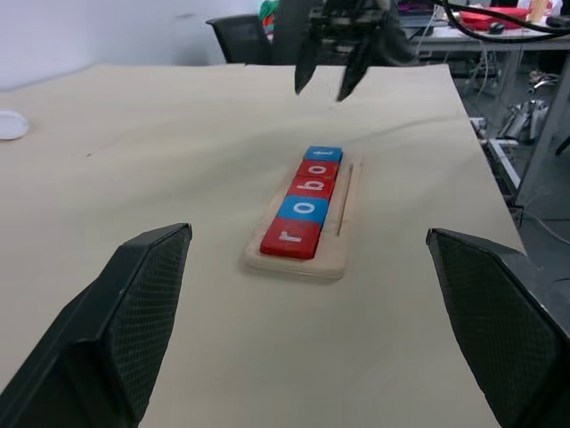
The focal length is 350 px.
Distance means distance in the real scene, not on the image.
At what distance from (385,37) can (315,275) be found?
234mm

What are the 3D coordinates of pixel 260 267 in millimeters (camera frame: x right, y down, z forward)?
(-14, 33, 227)

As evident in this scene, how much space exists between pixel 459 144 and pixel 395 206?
0.528ft

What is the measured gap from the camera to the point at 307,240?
0.23m

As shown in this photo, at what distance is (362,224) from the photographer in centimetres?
26.1

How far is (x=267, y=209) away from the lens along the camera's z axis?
282mm

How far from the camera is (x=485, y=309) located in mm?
74

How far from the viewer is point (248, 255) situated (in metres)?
0.23

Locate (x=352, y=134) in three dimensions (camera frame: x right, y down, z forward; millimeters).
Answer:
(82, -96, 411)

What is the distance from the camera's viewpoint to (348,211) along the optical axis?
0.27 meters

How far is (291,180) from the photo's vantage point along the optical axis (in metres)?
0.32

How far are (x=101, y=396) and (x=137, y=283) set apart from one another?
20mm

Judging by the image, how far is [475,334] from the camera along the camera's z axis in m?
0.08

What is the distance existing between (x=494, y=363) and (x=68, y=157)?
1.483ft

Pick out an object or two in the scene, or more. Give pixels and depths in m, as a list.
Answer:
- tray (334,260): 0.221 m

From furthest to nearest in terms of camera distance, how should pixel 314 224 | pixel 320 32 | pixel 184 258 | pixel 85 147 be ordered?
pixel 85 147 → pixel 320 32 → pixel 314 224 → pixel 184 258

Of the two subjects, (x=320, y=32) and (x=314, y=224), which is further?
(x=320, y=32)

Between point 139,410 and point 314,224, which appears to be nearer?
point 139,410
